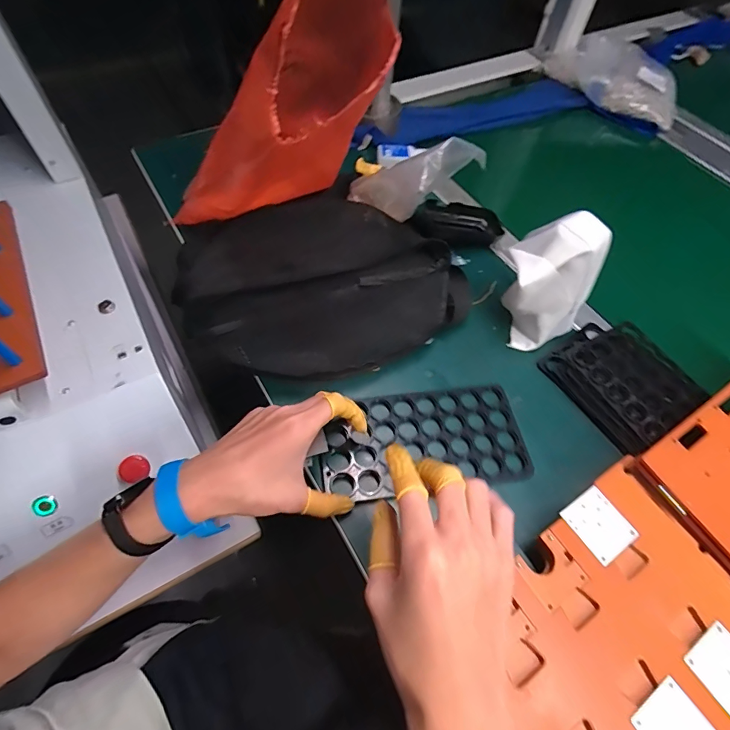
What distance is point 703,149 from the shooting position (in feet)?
2.317

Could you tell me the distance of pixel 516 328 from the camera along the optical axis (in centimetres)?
49.3

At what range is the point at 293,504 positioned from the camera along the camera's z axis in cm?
33.7

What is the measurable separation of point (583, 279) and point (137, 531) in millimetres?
454

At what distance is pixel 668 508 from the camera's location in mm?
354

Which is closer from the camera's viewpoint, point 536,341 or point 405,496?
point 405,496

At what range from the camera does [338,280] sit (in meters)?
0.472

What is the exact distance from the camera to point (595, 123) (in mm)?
784

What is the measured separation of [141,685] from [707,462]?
548mm

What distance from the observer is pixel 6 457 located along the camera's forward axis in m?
0.418

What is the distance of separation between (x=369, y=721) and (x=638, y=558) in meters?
0.278

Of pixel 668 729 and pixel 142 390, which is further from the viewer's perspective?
pixel 142 390

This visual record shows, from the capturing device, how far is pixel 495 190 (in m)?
1.179

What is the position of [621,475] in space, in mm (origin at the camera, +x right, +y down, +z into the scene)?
(224, 96, 373)

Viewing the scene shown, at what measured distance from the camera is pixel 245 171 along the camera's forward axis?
16.05 inches

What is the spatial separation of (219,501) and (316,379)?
5.96 inches

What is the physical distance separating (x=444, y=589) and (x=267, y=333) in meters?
0.312

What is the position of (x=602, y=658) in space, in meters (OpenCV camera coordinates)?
(0.169, 0.208, 0.304)

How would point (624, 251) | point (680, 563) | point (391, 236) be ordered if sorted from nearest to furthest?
point (680, 563) → point (391, 236) → point (624, 251)

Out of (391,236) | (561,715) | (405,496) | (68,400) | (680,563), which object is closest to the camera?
(405,496)

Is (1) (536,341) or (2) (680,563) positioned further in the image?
(1) (536,341)

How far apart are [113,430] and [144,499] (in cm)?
15.0

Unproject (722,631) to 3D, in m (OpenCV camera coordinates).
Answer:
(0.263, 0.196, 0.315)
